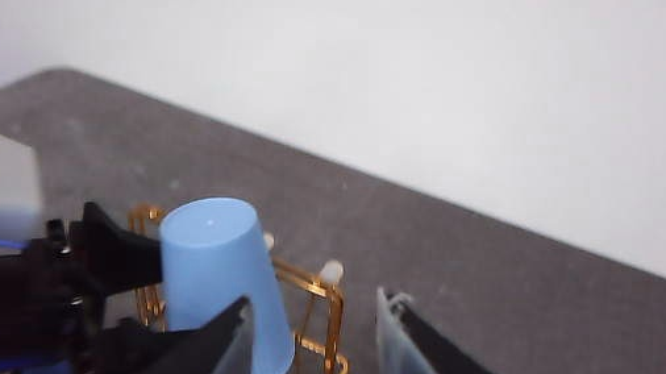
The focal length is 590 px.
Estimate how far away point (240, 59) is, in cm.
94.8
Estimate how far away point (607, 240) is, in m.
0.85
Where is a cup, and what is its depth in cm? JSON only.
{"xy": [215, 256], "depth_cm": 32.2}
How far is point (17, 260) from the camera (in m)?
0.35
